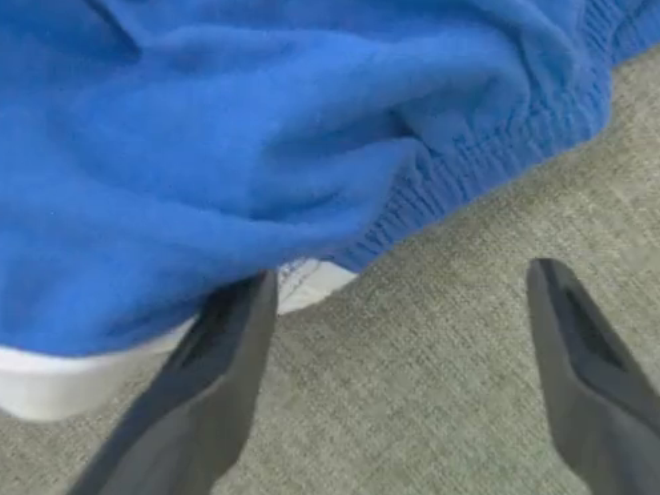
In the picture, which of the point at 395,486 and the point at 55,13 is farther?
the point at 395,486

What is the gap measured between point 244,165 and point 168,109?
16 mm

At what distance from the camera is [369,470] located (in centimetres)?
15.1

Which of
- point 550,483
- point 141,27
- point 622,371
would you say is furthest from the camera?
point 550,483

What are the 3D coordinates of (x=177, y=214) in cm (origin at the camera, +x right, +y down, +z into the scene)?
(-2.1, -0.5, 9.3)

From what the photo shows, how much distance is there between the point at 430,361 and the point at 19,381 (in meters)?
0.086

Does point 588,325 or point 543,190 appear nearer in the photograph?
point 588,325

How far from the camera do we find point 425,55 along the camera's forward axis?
0.323 ft

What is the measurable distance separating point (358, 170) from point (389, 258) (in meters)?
0.050

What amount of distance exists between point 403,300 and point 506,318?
0.024 m

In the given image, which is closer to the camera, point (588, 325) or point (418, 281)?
point (588, 325)

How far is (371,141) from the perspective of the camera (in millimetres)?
105

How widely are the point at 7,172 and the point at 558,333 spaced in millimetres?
80

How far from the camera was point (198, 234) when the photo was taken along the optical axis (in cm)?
9.2

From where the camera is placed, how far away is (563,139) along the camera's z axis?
0.128 metres

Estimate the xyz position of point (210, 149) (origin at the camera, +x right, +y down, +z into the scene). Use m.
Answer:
(-0.017, -0.014, 0.096)

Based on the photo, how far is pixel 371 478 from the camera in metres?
0.151

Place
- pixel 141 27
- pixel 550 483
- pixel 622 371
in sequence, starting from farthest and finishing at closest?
pixel 550 483, pixel 141 27, pixel 622 371

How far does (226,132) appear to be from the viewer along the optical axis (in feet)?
0.315

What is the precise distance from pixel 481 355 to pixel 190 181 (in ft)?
0.269

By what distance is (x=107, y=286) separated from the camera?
0.299 feet

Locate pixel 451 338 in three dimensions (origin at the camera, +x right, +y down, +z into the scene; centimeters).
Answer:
(2.8, 2.1, 14.8)

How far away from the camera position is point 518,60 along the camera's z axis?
4.23 inches
